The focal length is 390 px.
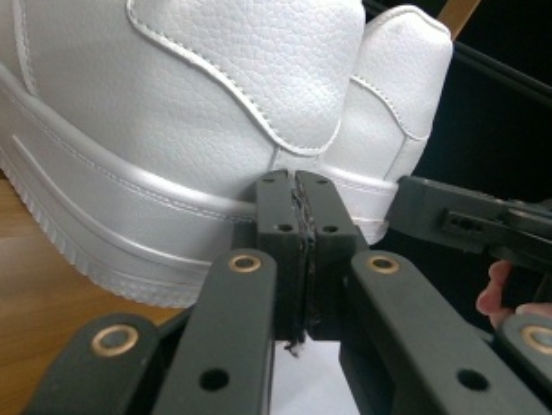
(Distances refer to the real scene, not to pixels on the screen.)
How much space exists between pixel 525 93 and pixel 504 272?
3.605 feet

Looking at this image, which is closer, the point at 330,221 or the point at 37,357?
the point at 330,221

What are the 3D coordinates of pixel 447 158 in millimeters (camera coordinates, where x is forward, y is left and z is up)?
(1192, -516, 147)

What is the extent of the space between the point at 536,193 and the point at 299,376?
0.985m

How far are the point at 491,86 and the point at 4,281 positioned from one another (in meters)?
1.216

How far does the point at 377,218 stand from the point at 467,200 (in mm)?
37

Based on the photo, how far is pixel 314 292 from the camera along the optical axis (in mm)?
87

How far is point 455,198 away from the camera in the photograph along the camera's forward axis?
16.2 centimetres

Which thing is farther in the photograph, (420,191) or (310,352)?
(310,352)

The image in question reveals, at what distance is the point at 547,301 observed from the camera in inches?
6.36

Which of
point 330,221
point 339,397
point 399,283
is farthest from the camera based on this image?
point 339,397

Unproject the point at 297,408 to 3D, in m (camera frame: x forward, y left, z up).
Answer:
(0.348, -0.019, -0.179)

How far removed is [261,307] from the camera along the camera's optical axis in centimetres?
6.1

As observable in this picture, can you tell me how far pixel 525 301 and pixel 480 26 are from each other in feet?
3.967

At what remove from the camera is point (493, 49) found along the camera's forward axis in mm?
1123

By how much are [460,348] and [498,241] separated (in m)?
0.122

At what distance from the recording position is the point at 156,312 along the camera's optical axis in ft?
1.185

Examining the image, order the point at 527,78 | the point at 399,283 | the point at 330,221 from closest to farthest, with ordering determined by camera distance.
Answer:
the point at 399,283
the point at 330,221
the point at 527,78

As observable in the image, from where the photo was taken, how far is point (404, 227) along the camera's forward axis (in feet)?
0.561

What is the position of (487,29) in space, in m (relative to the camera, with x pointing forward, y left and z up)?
(1.126, -0.600, 0.504)

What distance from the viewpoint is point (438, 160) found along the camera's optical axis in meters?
1.208

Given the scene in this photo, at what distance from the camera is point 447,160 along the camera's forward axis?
1192 millimetres

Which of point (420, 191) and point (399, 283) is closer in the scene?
point (399, 283)
